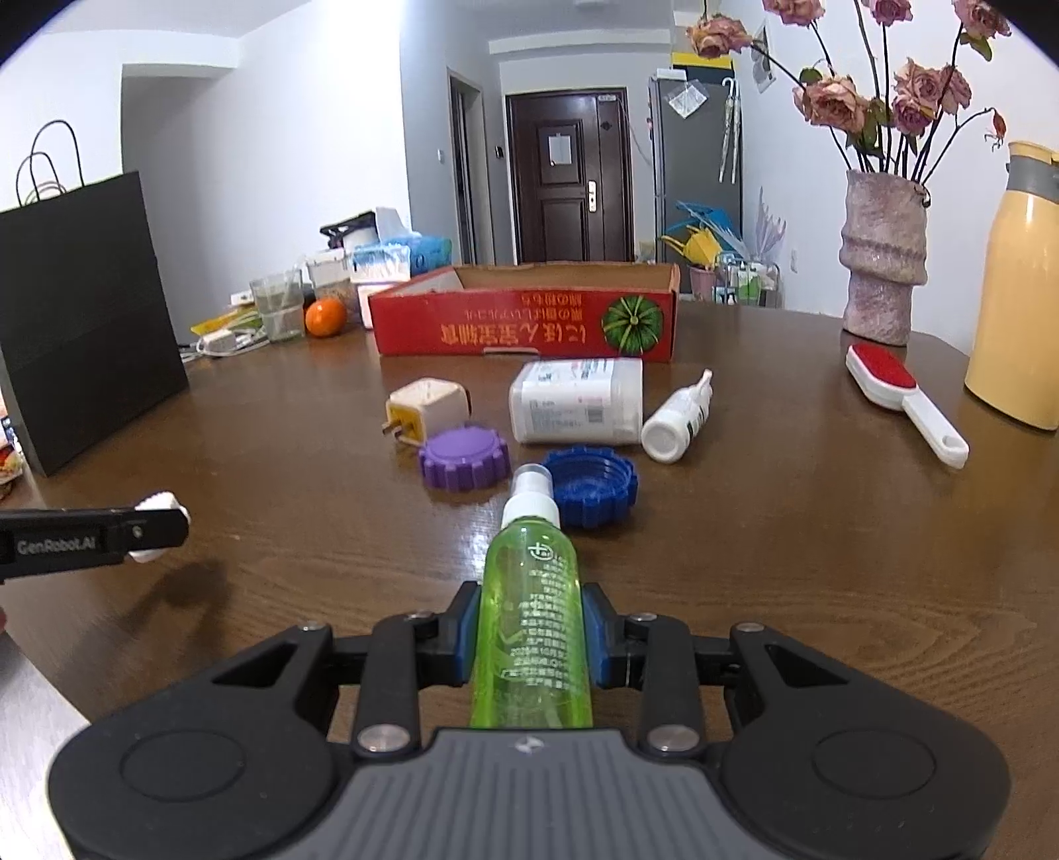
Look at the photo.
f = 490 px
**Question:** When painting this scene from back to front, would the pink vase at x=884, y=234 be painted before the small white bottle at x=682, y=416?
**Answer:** Yes

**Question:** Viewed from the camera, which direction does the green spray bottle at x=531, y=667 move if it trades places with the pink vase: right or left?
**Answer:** Right

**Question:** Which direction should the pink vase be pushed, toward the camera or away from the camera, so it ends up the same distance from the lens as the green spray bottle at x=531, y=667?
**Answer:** Toward the camera

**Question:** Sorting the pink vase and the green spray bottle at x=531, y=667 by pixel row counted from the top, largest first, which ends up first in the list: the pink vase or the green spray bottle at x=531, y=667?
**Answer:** The green spray bottle

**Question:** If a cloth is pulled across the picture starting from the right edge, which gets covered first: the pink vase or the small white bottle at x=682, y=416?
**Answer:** The pink vase

